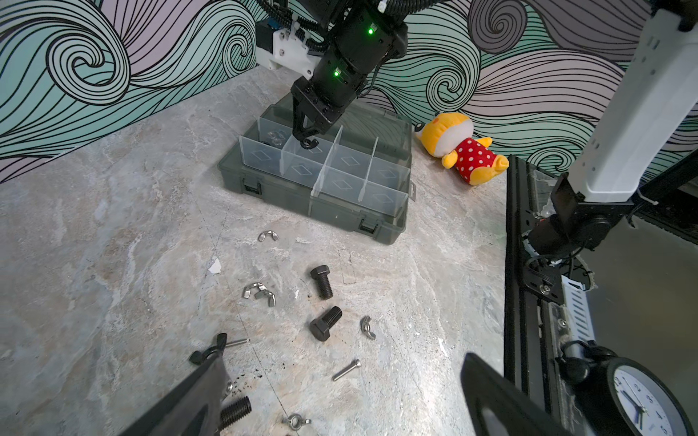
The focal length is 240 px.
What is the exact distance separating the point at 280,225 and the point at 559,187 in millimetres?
444

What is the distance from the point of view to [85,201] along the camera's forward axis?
0.34 meters

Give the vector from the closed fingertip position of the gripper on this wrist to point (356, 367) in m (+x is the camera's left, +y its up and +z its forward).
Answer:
(-0.014, -0.111, 0.194)

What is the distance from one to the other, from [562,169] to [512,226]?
0.990 feet

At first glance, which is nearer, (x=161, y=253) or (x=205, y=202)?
(x=161, y=253)

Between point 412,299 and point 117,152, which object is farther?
point 117,152

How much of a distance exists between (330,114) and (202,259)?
249 millimetres

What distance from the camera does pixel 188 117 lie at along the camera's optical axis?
1.608 ft

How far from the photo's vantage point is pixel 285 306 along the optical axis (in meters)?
0.32

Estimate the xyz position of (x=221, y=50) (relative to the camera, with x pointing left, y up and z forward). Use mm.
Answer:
(297, 386, 590)

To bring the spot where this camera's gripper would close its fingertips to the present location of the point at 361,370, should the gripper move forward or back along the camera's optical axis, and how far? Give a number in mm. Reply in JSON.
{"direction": "forward", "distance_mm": 193}

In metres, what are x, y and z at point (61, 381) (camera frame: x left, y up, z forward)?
(0.269, -0.142, 0.232)

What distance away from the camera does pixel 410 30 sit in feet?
1.94

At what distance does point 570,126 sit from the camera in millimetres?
580

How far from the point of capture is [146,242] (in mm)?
326

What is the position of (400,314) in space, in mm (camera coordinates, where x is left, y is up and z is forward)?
(-77, -120, 339)

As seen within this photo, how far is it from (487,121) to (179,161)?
709 mm

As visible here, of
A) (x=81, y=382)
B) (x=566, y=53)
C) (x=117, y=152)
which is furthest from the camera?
(x=566, y=53)

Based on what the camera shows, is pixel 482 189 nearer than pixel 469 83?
Yes

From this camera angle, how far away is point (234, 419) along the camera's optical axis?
0.760ft

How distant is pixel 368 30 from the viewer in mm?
256

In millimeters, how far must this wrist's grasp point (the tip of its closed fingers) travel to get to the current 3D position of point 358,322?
238

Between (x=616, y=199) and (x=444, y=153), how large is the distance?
28.6cm

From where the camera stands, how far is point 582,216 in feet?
1.14

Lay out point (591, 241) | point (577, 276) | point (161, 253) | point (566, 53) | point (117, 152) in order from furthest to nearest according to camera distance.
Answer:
1. point (566, 53)
2. point (577, 276)
3. point (117, 152)
4. point (591, 241)
5. point (161, 253)

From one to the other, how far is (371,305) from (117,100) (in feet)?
1.81

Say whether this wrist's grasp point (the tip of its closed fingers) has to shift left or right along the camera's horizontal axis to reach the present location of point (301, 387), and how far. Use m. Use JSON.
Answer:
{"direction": "left", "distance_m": 0.047}
